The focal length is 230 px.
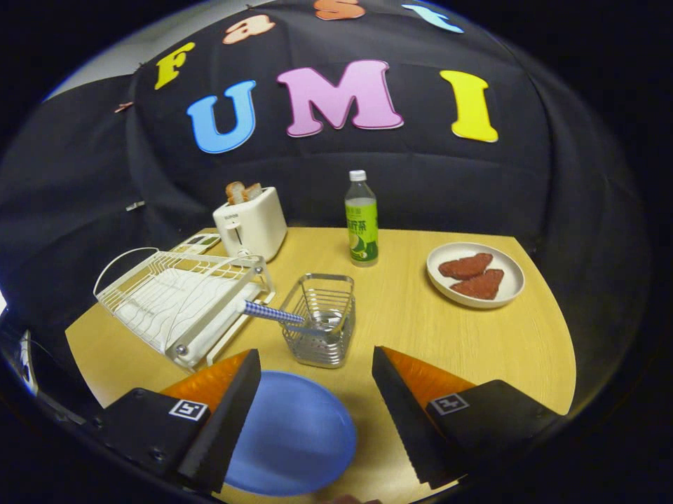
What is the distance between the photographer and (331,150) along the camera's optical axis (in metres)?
0.622

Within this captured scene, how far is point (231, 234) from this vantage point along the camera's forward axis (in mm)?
475

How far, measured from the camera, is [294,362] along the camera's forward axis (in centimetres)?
27.0

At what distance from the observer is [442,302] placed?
343 mm

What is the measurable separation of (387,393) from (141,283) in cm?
69.4

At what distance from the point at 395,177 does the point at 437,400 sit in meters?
0.663

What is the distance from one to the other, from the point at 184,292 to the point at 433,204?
0.734 meters

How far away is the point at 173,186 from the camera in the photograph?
0.818m

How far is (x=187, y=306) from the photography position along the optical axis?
385mm

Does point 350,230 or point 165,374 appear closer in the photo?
point 165,374

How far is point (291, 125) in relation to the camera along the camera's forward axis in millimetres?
595

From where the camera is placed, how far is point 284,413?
179 mm

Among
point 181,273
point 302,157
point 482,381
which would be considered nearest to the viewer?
point 482,381

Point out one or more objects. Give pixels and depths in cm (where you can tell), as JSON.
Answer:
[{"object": "wire basket", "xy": [322, 323]}, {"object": "spoon", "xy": [273, 313], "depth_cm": 21.3}, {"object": "green-labelled bottle", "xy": [361, 220], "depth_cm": 42.1}, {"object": "wooden table", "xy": [423, 330], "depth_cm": 29.6}, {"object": "blue plate", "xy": [290, 435]}, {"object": "white dish rack", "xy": [178, 297], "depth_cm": 41.9}]

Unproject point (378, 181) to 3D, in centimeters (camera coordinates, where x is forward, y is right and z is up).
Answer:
(64.9, 12.7, 24.1)

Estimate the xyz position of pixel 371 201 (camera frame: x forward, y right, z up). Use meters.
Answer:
(0.412, 0.065, 0.108)

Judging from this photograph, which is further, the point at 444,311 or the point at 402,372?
the point at 444,311

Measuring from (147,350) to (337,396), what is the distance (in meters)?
0.355
